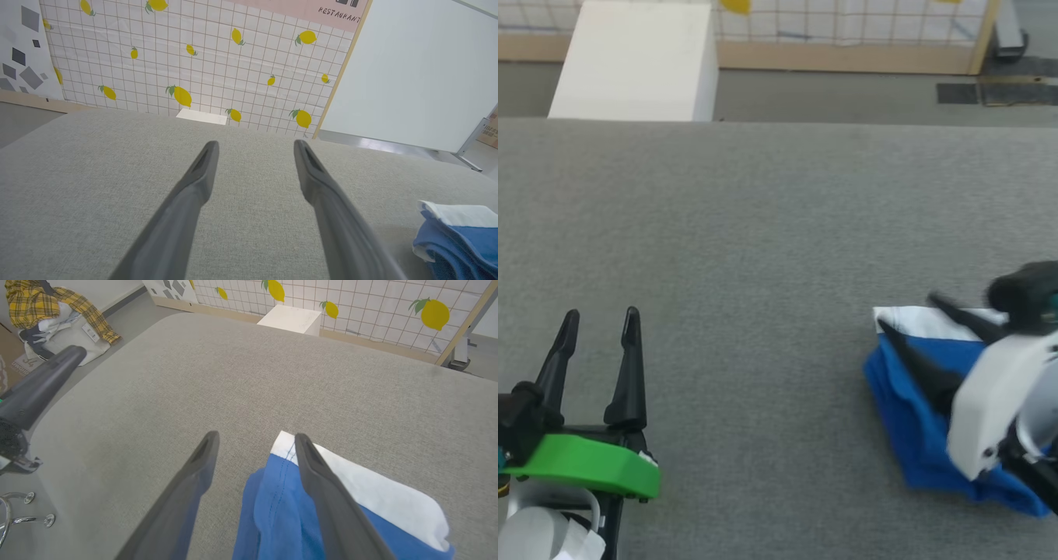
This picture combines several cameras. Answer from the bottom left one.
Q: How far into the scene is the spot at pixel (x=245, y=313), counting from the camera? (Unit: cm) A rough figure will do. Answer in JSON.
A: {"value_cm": 103}
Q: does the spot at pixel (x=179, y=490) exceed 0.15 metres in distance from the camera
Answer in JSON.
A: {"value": false}
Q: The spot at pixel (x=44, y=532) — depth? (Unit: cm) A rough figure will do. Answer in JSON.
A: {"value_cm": 26}
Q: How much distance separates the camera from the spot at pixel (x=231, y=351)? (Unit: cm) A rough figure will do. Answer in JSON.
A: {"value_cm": 37}
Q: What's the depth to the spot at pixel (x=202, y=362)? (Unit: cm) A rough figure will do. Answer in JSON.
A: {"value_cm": 37}
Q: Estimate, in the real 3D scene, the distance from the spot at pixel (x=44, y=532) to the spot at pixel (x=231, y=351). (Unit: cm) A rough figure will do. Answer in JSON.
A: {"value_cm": 41}
